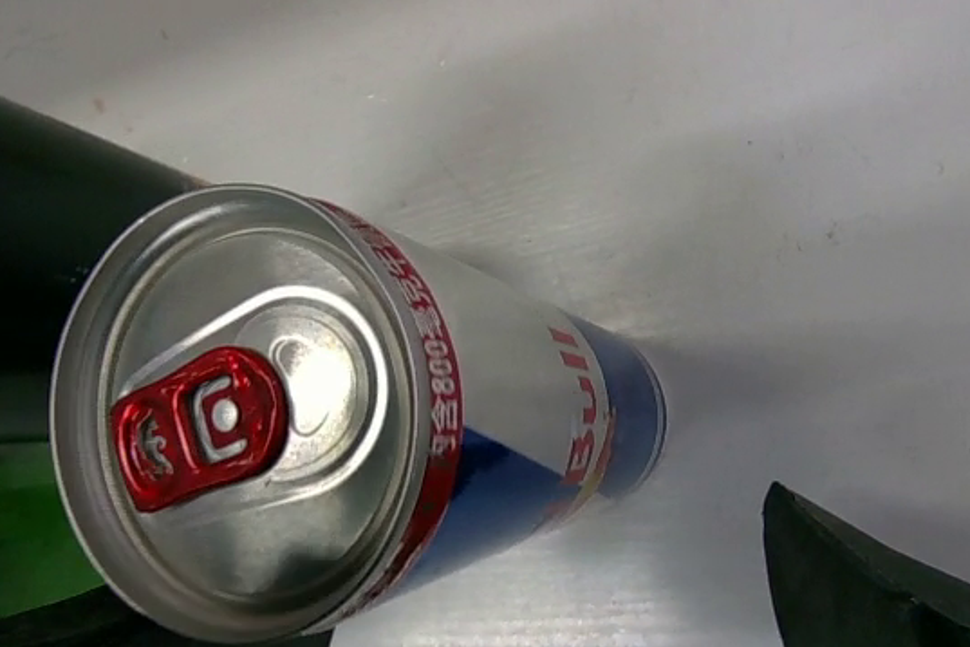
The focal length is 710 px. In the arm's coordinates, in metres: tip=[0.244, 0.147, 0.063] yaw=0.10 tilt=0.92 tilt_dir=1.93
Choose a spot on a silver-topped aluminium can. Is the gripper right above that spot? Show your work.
Silver-topped aluminium can: pixel (311, 414)
Going straight down, the gripper lands at: (617, 487)
Offset right in the image: about 0.000 m
Offset up in the image: about 0.019 m
Image right, in the arm's axes = (cos(yaw), sin(yaw)) = (cos(0.10), sin(0.10)) = (0.995, 0.100)
Image up, in the arm's axes = (-sin(yaw), cos(yaw)) = (-0.100, 0.995)
Move = offset right * image right + offset up * image up = 0.000 * (0.995, 0.100) + 0.019 * (-0.100, 0.995) = (-0.002, 0.019) m
New position = tip + move = (0.244, 0.147) + (-0.002, 0.019) = (0.242, 0.166) m
Distance to move = sqrt((-0.002)^2 + 0.019^2) = 0.019 m
Lined up (within 0.02 m)? 0.019 < 0.02, so yes
